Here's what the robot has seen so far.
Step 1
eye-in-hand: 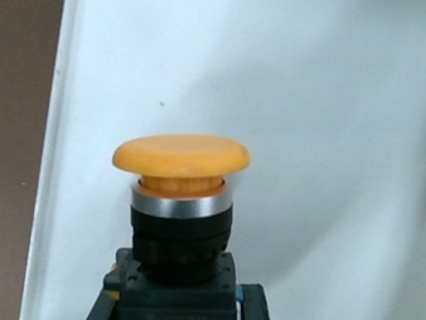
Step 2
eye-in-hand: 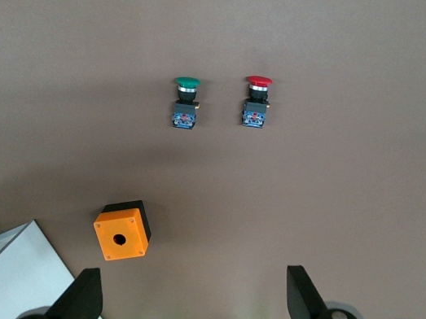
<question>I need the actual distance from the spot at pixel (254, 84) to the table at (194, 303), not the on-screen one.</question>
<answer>46.6 cm</answer>
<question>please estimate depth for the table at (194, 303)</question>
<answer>66.2 cm</answer>
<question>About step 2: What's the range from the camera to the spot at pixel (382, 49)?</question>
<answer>49.0 cm</answer>
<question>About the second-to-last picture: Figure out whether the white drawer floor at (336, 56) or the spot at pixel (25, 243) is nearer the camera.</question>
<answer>The white drawer floor at (336, 56)</answer>
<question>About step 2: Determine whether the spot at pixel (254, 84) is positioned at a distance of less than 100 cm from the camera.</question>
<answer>Yes</answer>
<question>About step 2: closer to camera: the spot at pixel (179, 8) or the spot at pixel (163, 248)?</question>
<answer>The spot at pixel (179, 8)</answer>
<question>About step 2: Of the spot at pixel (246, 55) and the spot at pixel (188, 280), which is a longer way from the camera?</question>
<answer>The spot at pixel (188, 280)</answer>
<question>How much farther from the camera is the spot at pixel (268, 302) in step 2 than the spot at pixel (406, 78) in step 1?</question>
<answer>47.9 cm</answer>
